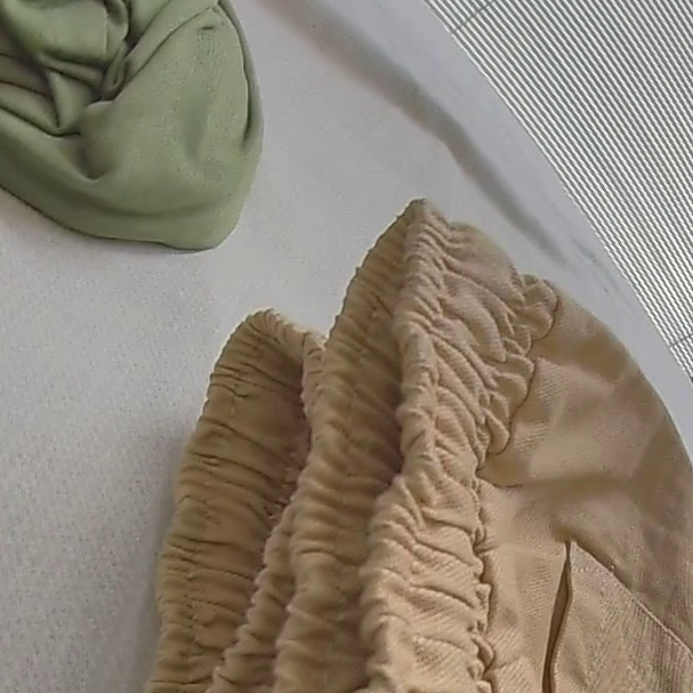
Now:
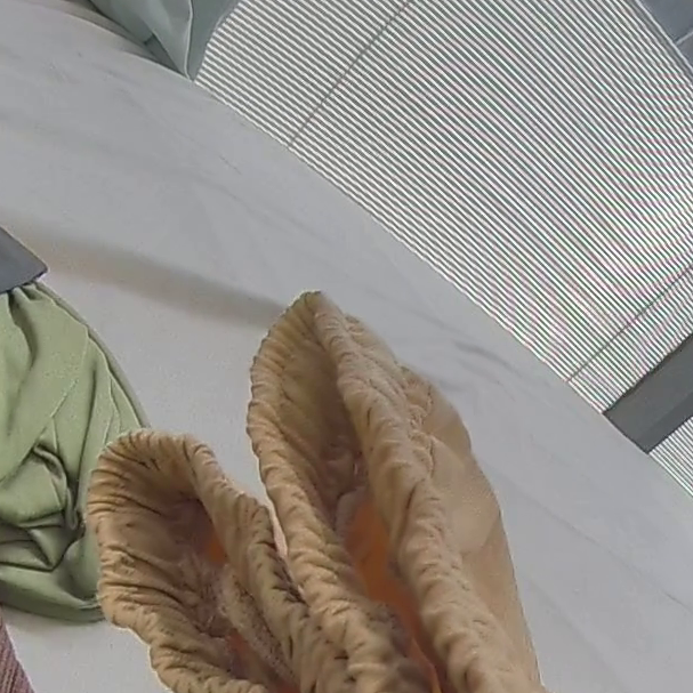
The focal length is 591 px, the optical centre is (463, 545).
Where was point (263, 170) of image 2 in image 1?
[396, 25]
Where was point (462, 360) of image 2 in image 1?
[559, 270]
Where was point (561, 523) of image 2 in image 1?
hidden
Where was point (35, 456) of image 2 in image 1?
out of view
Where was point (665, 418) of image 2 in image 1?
out of view
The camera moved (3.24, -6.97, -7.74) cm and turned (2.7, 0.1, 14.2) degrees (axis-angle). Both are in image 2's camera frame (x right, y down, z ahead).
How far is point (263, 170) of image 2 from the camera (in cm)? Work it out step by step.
Match in image 1: (396, 25)
Lens distortion: too large to triangulate
Depth: about 66.9 cm
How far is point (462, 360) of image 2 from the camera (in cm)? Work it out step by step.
Match in image 1: (559, 270)
Lens distortion: too large to triangulate
Depth: about 73.5 cm
